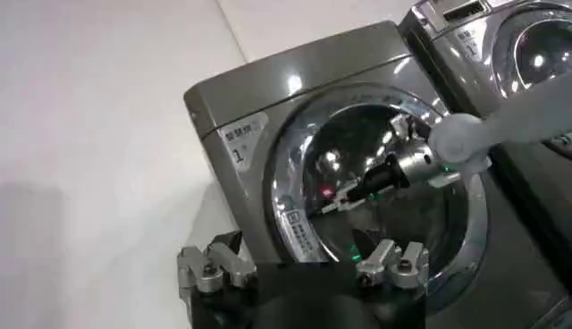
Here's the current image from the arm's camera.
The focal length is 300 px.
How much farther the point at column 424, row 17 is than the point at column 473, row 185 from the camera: 7.2 inches.
